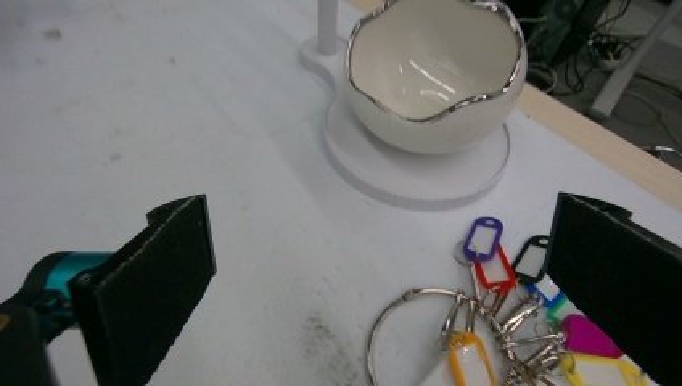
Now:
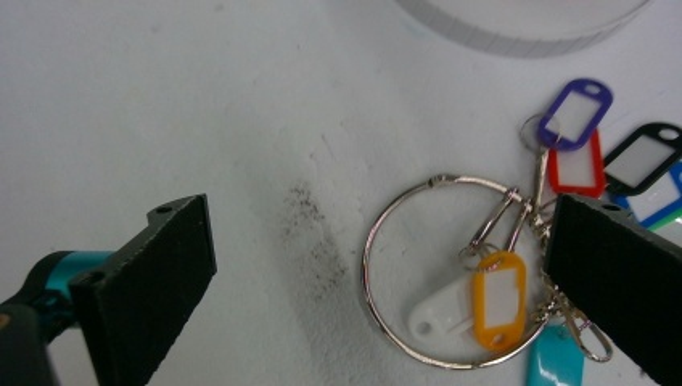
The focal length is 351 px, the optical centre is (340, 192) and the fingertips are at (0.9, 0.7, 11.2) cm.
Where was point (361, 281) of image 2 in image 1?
[369, 381]
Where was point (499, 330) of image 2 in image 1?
out of view
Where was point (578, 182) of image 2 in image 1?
[498, 279]
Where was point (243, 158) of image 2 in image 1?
[270, 302]
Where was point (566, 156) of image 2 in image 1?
[486, 264]
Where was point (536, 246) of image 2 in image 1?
[489, 331]
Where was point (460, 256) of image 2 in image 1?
[437, 346]
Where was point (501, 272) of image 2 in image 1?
[466, 348]
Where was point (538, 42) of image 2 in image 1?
[447, 200]
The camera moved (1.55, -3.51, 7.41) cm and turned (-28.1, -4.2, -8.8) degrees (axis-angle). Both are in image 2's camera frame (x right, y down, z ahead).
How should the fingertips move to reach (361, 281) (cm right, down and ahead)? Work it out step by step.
In image 1: (369, 381)
Lens distortion: small
With the camera's turn undone = (369, 381) rotated by (28.1, 4.2, 8.8) degrees = (377, 198)
Disparity in y = 198 - 281 = -83 px
Pixels from centre = 198 - 192 = 6 px
Depth = (focal length × move down - pixels from centre × move ahead) / disparity = (351 × (-3.51) - 6 × 7.41) / (-83) = (-1232.01 - 44.46) / (-83) = -1276.47 / (-83) = 15.4 cm
Right of the camera = (x - centre x) × depth / focal length = (361 - 340) × 15.4 / 351 = 0.9 cm
Down from the camera = (y - centre y) × depth / focal length = (281 - 192) × 15.4 / 351 = 3.9 cm
From the fingertips = (right, down, depth) - fingertips = (0.9, 3.9, 15.4) - (0.9, 0.7, 11.2) = (0.0, 3.2, 4.2) cm
Between the fingers? no
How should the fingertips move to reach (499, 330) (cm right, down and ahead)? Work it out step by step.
In image 1: out of view, so can't triangulate
Depth ≈ 14.9 cm
Right of the camera = (x - centre x) × depth / focal length = (499 - 340) × 14.9 / 351 = 6.7 cm
Down from the camera = (y - centre y) × depth / focal length = (330 - 192) × 14.9 / 351 = 5.9 cm
From the fingertips = (right, down, depth) - fingertips = (6.7, 5.9, 14.9) - (0.9, 0.7, 11.2) = (5.8, 5.2, 3.7) cm
Between the fingers? no
